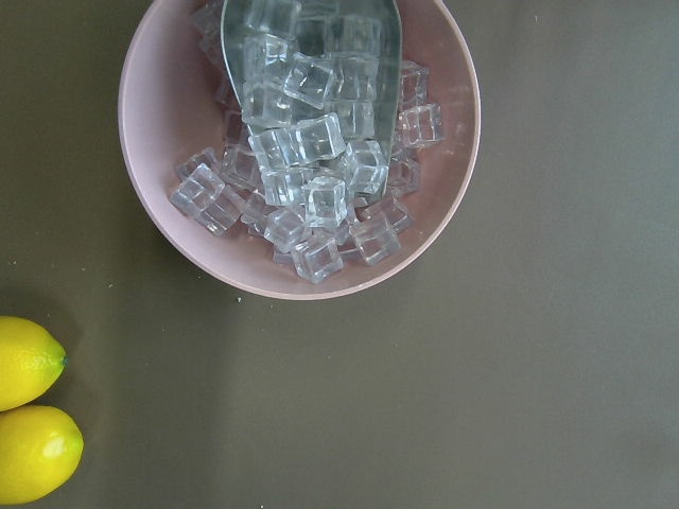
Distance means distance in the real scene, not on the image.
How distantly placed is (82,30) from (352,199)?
235 mm

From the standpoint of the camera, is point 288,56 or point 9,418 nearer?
point 288,56

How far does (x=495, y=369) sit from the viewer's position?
1.311 feet

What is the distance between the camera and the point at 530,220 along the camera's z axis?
0.382 meters

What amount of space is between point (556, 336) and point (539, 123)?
17.0 centimetres

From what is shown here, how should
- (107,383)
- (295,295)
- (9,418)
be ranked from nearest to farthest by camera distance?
1. (295,295)
2. (9,418)
3. (107,383)

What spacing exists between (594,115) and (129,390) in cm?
42.0

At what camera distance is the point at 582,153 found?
1.234 feet

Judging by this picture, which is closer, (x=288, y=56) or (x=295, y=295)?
(x=288, y=56)

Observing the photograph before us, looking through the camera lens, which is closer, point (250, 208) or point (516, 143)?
point (250, 208)

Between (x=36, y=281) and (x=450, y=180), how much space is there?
31.7cm

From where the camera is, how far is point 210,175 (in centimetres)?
30.8

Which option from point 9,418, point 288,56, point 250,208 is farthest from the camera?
point 9,418

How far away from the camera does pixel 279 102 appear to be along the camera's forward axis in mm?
278

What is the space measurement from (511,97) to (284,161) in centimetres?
19.2

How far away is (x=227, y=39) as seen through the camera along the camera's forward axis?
27.5cm

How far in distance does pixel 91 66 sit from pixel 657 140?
427mm

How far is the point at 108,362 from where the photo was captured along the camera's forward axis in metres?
0.387

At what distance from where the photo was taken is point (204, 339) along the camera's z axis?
388mm

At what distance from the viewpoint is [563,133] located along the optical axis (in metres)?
0.373

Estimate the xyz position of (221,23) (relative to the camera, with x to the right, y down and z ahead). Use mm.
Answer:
(-66, -126, 269)

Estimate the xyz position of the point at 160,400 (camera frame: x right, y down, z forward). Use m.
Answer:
(-0.144, 0.118, 0.393)

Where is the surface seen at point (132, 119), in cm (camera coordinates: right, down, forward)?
(-11.6, -7.5, 27.3)
